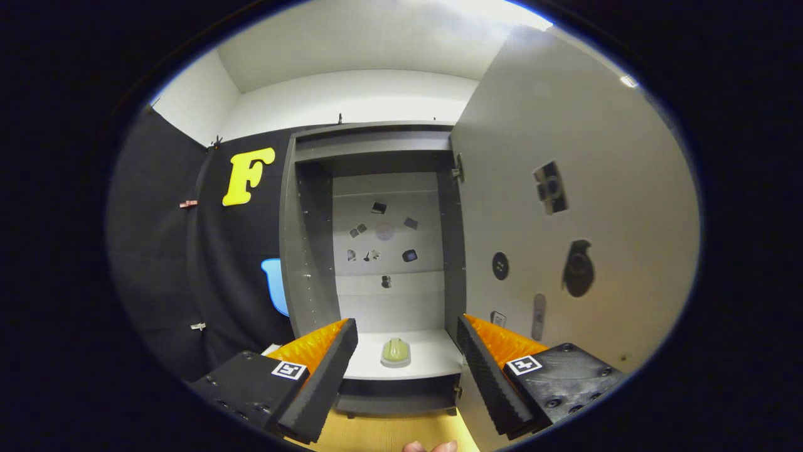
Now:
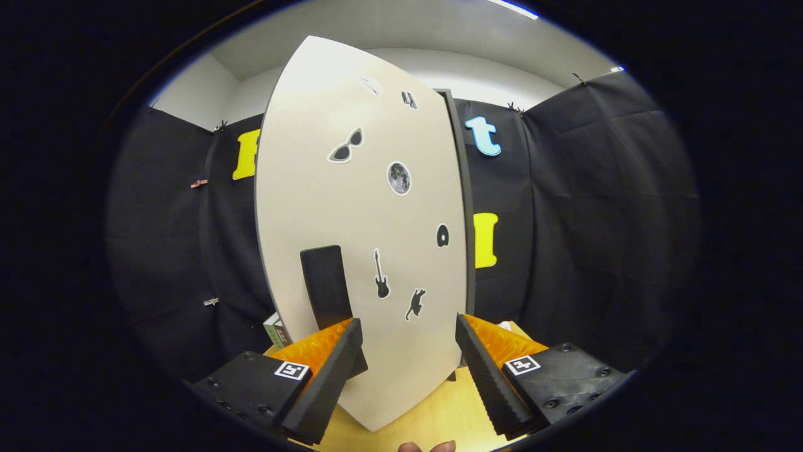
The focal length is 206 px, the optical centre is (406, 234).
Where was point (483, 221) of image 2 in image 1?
hidden
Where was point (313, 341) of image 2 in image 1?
on the gripper
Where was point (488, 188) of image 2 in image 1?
hidden
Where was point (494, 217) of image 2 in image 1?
hidden
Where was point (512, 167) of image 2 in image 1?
hidden
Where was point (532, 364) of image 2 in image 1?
on the gripper
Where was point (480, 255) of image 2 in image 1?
hidden
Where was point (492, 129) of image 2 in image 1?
hidden
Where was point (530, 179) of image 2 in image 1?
hidden
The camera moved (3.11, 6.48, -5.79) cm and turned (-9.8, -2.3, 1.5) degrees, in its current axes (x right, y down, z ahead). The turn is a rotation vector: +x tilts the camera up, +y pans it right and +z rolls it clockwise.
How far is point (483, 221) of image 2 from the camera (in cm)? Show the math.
Match in image 1: hidden, so can't triangulate
Depth ≈ 102.4 cm
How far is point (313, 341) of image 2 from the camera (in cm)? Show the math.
Match in image 1: it moves with the camera, so can't triangulate
Depth ≈ 10.2 cm
